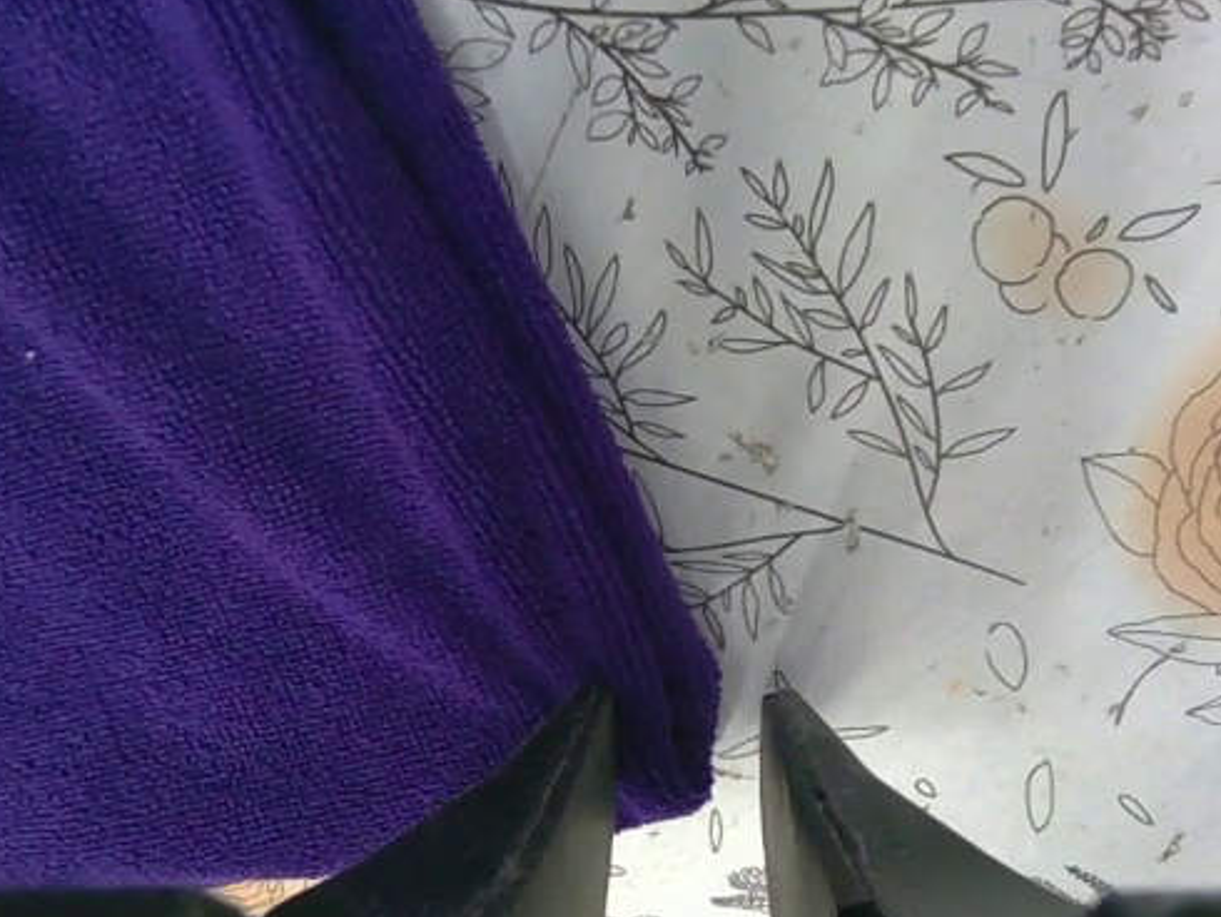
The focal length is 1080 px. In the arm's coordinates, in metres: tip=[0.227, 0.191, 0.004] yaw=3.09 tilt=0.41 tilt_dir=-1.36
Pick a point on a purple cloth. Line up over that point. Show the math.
Purple cloth: pixel (143, 551)
Going straight down, the gripper lands at: (686, 704)
Error right in the picture ~ -0.073 m
Error up in the picture ~ 0.020 m
Picture right, in the arm's axes = (cos(yaw), sin(yaw)) = (cos(3.09), sin(3.09)) = (-0.999, 0.052)
Picture up, in the arm's axes = (-sin(yaw), cos(yaw)) = (-0.052, -0.999)
Move = error right * picture right + error up * picture up = -0.073 * (-0.999, 0.052) + 0.020 * (-0.052, -0.999) = (0.072, -0.024) m
Target = tip + move = (0.227, 0.191) + (0.072, -0.024) = (0.299, 0.167) m
Distance to move = sqrt(0.072**2 + (-0.024)**2) = 0.076 m
Lined up to begin with (within 0.02 m)? 0.076 >= 0.02, so no
